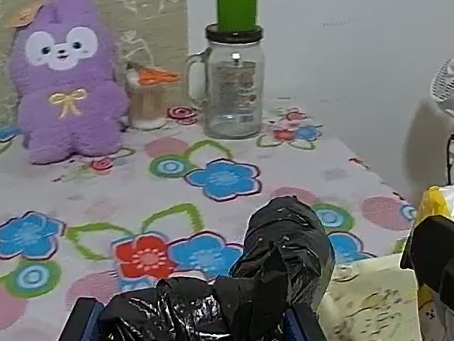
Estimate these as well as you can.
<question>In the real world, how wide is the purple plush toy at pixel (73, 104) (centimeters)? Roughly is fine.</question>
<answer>13</answer>
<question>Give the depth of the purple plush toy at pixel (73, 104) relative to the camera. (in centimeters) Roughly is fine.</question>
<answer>55</answer>
